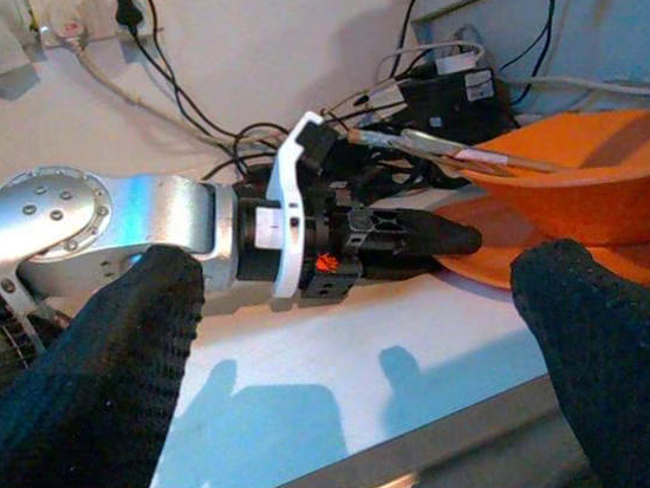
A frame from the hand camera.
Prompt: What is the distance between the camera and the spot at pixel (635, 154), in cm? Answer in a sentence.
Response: Along the camera's viewing axis, the spot at pixel (635, 154) is 33.0 cm out.

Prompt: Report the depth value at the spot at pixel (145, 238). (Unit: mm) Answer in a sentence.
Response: The camera is separated from the spot at pixel (145, 238) by 231 mm.

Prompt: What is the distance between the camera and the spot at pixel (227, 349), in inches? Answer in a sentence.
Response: The spot at pixel (227, 349) appears at a camera distance of 11.0 in.

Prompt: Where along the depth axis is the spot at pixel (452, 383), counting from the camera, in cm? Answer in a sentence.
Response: The depth of the spot at pixel (452, 383) is 20.4 cm.

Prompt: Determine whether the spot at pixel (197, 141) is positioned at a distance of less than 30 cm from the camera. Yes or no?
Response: no

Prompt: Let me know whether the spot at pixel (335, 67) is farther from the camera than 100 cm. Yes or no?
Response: no

